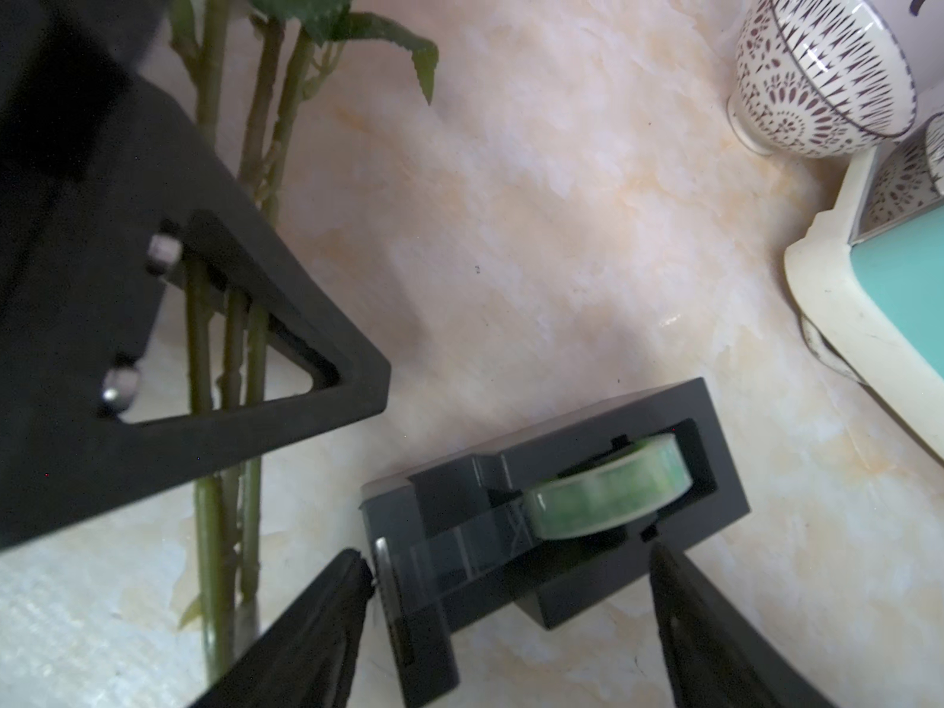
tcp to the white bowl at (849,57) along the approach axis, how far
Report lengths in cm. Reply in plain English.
To be level with the white bowl at (849,57), the gripper must still advance 25.3cm.

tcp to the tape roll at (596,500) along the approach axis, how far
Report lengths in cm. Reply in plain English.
To be level with the tape roll at (596,500), the gripper must still advance 1.3cm.

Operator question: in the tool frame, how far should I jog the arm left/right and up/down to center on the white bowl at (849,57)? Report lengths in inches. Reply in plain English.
To center the white bowl at (849,57) on the tool axis, the gripper moves 8.8in right and 5.0in up.

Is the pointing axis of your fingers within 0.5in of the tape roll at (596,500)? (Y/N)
N.

